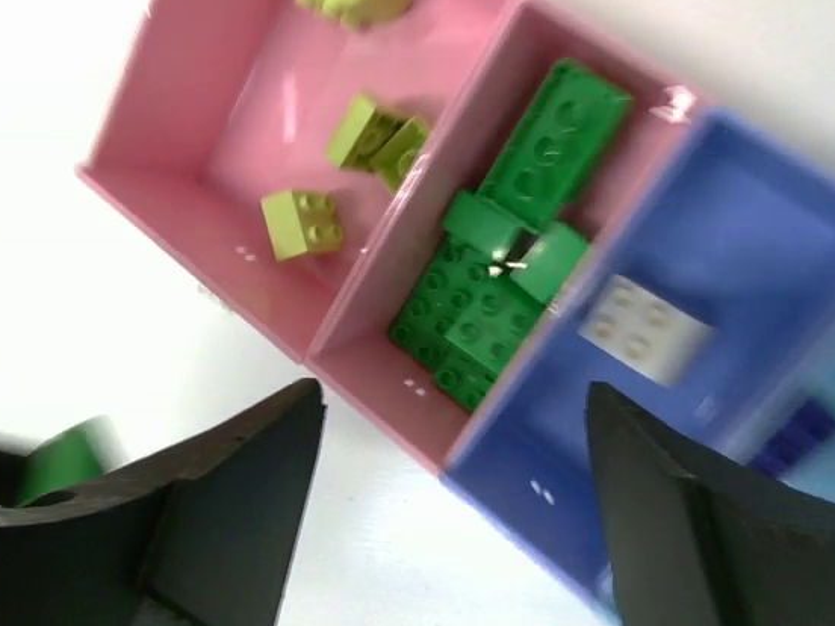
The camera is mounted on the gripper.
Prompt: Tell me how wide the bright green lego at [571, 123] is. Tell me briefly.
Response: Probably around 3.5 cm.

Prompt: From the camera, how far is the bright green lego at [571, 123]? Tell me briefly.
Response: Around 23.9 cm.

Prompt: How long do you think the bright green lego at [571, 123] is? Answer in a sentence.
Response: I'd put the bright green lego at [571, 123] at 6.2 cm.

